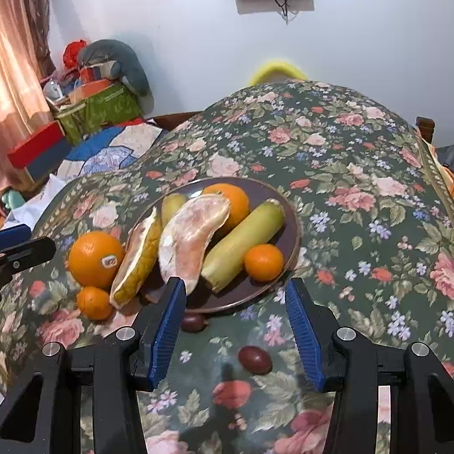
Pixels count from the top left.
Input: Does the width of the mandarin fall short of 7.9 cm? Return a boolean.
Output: True
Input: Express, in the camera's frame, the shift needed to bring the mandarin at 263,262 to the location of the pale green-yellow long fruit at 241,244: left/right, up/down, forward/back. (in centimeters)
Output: 1.8 left, 1.3 up and 2.2 forward
